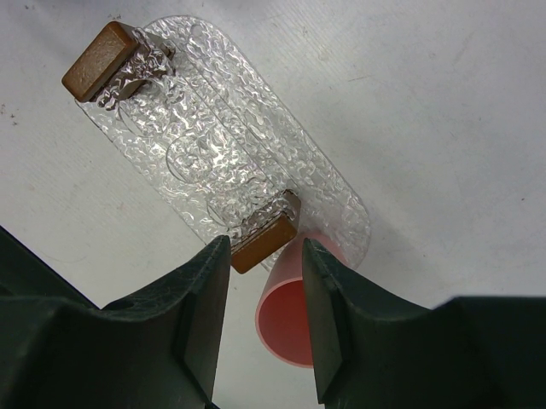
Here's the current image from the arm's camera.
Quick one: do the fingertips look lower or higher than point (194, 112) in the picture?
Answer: lower
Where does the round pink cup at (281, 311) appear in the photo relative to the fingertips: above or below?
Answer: below
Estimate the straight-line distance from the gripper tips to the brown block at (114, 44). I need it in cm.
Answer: 17.1
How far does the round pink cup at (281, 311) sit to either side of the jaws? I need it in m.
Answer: 0.012 right
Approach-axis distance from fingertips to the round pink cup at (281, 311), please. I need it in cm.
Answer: 2.7
